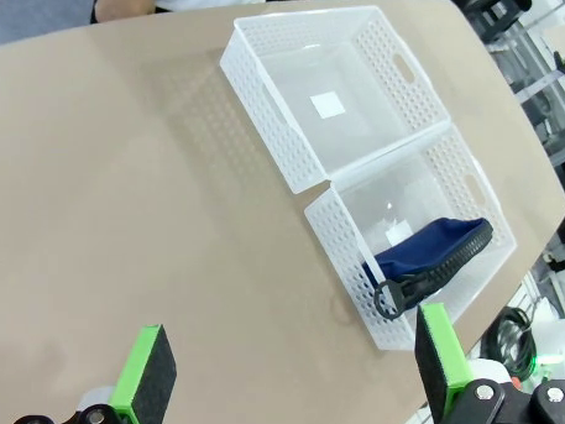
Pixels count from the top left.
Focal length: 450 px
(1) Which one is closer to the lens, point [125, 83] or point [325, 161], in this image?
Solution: Point [125, 83]
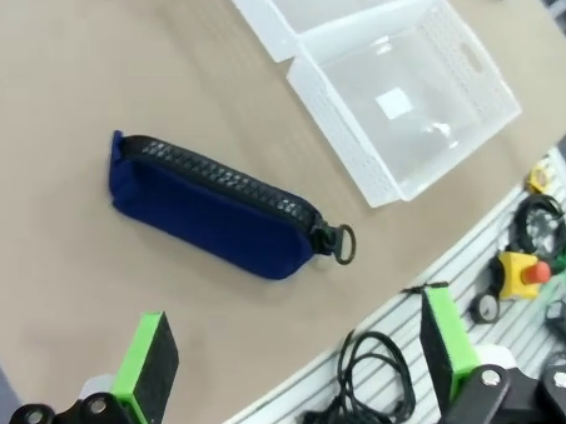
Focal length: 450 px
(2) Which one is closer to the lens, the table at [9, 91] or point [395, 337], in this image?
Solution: The table at [9, 91]
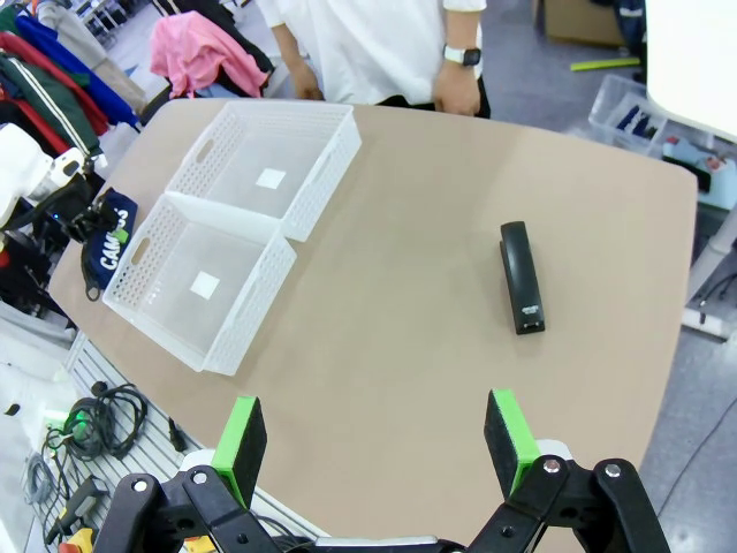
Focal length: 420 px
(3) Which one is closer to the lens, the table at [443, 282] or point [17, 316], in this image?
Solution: The table at [443, 282]
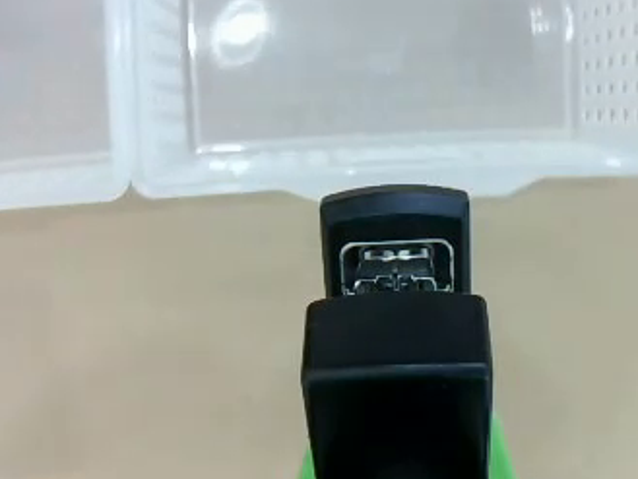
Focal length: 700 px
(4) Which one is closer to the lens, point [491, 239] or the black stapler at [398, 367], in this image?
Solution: The black stapler at [398, 367]
